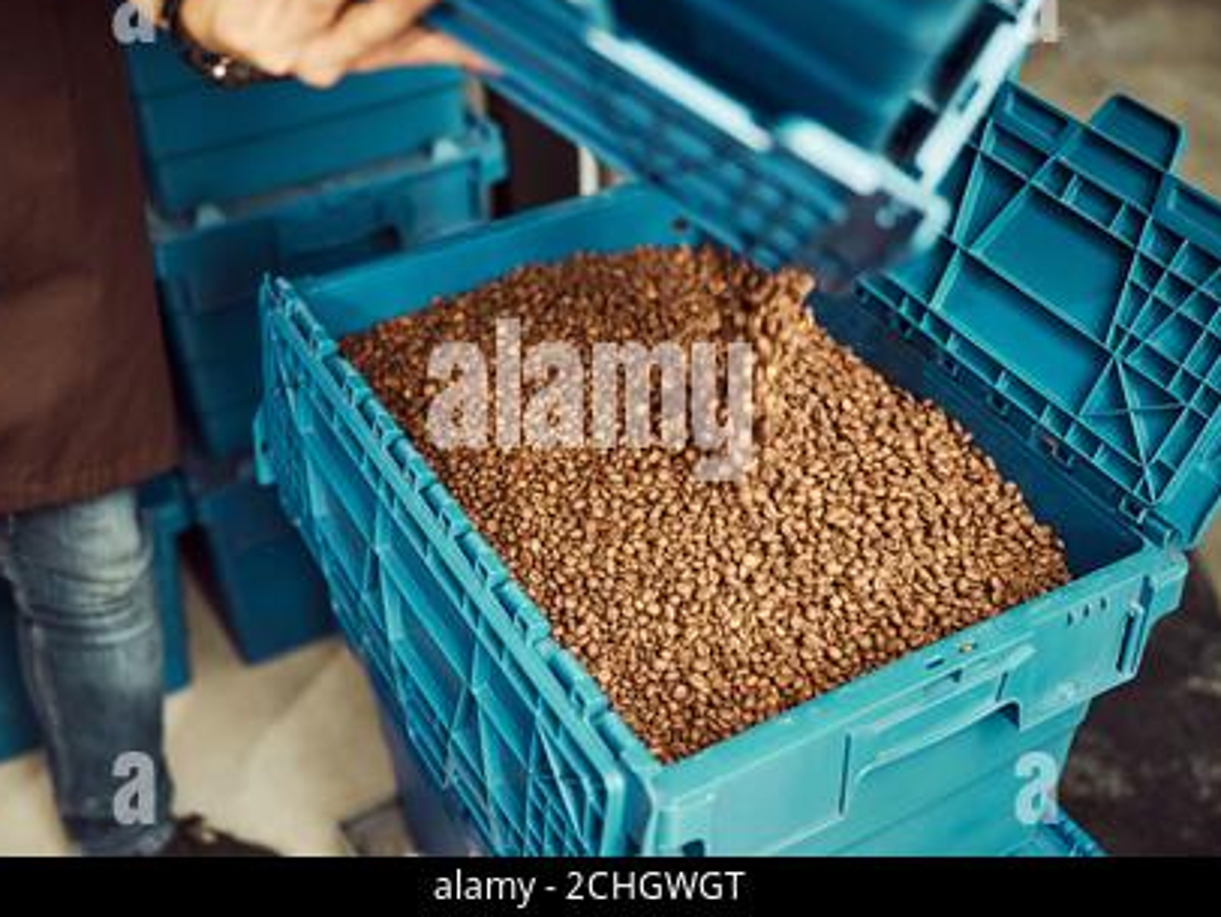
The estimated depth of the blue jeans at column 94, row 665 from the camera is 2.13 m.
